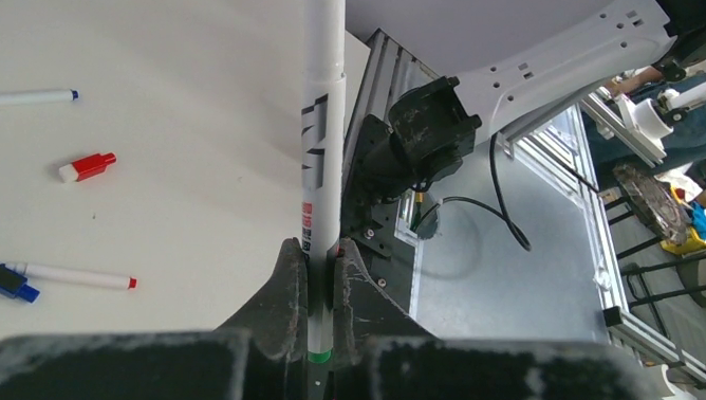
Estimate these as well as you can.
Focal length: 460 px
Input: Please tell me the depth of pixel (289, 98) as seen from the camera.
Options: 37.9 cm | 53.9 cm
Output: 53.9 cm
Input: How far back is pixel (552, 306) relative to pixel (386, 330), as seen by the camera?
Options: 20.7 cm | 58.6 cm | 29.3 cm | 41.4 cm
Output: 58.6 cm
Input: From where the camera stands, is pixel (383, 325) or pixel (94, 204) closer?
Options: pixel (383, 325) | pixel (94, 204)
Output: pixel (383, 325)
